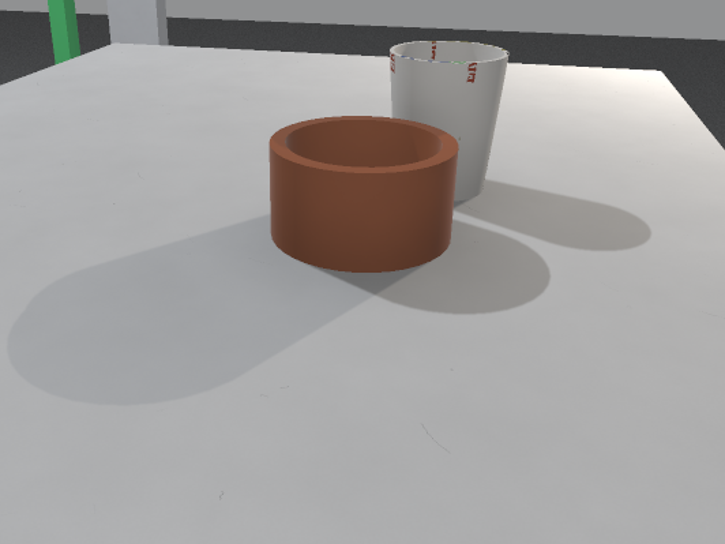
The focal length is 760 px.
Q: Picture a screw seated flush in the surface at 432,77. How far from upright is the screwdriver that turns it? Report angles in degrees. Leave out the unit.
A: 86
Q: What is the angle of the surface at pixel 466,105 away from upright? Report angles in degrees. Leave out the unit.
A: 5
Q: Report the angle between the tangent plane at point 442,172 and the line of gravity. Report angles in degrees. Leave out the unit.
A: 0
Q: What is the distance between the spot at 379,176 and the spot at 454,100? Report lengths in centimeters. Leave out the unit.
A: 9.4
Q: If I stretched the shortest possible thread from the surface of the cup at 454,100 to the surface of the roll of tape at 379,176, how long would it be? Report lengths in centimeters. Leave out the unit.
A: 0.8
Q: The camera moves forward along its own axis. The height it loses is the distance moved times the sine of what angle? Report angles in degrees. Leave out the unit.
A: 27
